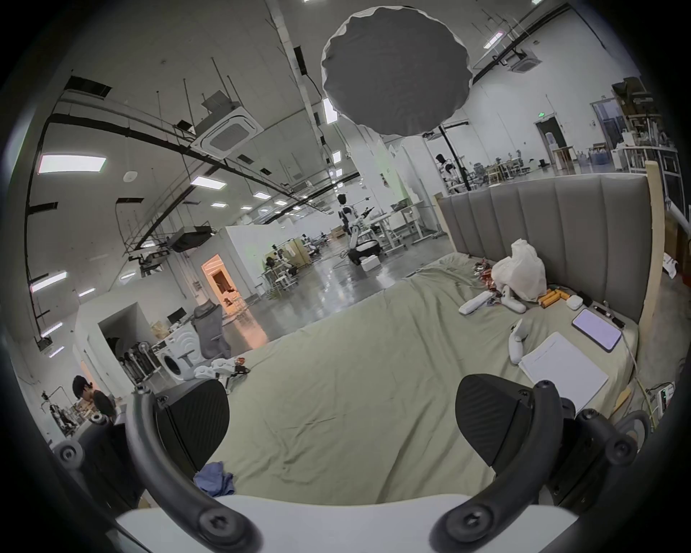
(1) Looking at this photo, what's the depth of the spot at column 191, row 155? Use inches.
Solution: Roughly 107.3in.
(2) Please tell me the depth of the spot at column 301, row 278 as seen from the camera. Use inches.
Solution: About 250.3in.
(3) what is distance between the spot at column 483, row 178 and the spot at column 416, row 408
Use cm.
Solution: Straight line: 942.4cm.
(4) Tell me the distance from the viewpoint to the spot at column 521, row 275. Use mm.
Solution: Somewhere near 478mm.
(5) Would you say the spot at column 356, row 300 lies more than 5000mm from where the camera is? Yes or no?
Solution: no
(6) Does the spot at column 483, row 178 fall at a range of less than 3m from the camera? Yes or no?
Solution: no
